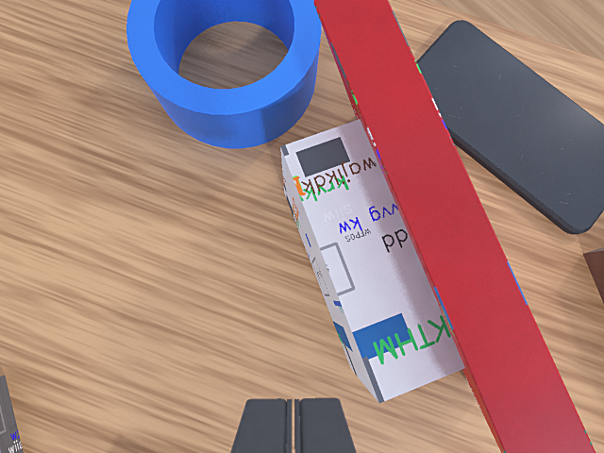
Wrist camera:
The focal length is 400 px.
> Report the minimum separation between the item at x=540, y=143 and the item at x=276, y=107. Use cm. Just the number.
5.3
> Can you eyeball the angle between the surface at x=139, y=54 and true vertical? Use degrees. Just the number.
90
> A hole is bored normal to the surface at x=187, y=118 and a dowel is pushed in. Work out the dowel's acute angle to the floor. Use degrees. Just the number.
0
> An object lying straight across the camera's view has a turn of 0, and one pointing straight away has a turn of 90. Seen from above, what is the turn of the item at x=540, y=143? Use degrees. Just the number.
41
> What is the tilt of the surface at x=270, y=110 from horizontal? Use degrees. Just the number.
90
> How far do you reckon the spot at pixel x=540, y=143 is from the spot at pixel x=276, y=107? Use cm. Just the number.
16.8
